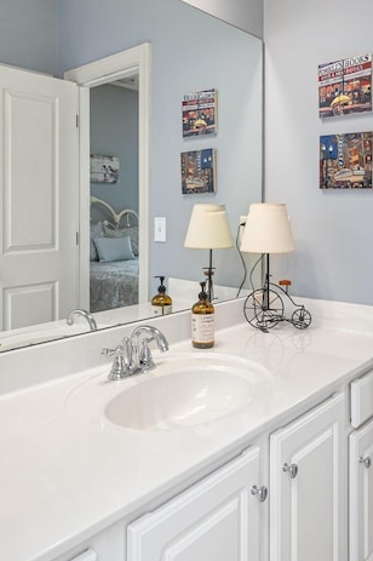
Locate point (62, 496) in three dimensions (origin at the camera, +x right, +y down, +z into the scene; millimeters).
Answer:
(-196, 332, 861)

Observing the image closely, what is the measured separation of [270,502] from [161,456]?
1.16 feet

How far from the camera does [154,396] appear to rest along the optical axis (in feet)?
4.65

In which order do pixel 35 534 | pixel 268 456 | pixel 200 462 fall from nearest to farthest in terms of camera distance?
pixel 35 534 → pixel 200 462 → pixel 268 456

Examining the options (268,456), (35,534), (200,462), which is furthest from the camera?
(268,456)

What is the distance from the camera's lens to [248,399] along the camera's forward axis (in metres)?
1.32

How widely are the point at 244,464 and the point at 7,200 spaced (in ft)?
2.70

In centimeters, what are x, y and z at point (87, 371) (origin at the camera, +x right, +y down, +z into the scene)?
(-27, 24, 145)

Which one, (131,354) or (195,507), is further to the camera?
(131,354)

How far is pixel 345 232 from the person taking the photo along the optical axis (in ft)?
6.08

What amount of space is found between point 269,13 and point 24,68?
3.82 feet

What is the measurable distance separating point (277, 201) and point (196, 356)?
31.3 inches

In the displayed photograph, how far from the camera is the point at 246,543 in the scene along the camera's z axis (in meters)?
1.12

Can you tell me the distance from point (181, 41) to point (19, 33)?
25.0 inches

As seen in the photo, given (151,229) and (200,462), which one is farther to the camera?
(151,229)

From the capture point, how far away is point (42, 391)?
1.31 metres

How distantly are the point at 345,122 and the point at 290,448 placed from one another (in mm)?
1160

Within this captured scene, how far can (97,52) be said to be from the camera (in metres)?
1.43

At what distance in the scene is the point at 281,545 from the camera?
4.03 feet

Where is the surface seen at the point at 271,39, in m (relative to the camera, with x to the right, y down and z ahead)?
(0.35, -0.99, 1.97)

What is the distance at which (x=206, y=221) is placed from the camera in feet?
6.08

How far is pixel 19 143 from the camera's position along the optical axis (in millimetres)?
1276

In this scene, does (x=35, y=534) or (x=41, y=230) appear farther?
(x=41, y=230)
